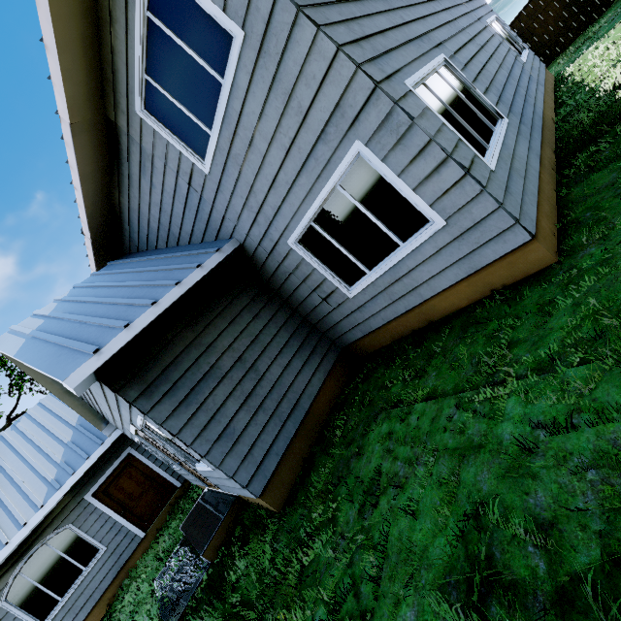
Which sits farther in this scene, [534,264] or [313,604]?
[534,264]

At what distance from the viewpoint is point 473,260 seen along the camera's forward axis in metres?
3.77

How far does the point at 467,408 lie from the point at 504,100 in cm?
518

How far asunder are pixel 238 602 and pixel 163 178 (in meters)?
6.56

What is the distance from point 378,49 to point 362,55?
1.52 ft

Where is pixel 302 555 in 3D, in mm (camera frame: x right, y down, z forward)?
(-93, 2754, 3490)

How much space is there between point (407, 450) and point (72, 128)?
21.4ft

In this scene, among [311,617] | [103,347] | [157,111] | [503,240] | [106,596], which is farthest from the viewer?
[106,596]

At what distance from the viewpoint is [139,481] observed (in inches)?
413

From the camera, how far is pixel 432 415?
3375 millimetres

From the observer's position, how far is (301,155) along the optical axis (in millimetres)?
3916

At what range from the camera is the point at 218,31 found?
136 inches

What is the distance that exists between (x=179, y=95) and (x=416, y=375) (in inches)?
196

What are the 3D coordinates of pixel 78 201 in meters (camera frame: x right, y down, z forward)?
(-4.61, -2.16, 6.16)

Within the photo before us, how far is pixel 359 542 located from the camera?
301 centimetres

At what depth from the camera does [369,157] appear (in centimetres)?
353

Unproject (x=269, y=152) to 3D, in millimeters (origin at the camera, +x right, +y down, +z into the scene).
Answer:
(-546, -2089, 4113)

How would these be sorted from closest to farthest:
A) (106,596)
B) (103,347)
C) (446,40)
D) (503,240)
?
(503,240) → (103,347) → (446,40) → (106,596)

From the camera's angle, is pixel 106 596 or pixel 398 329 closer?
pixel 398 329

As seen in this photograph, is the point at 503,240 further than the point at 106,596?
No

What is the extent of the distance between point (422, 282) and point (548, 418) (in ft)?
7.75

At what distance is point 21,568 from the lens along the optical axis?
336 inches

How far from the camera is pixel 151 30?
3814 millimetres
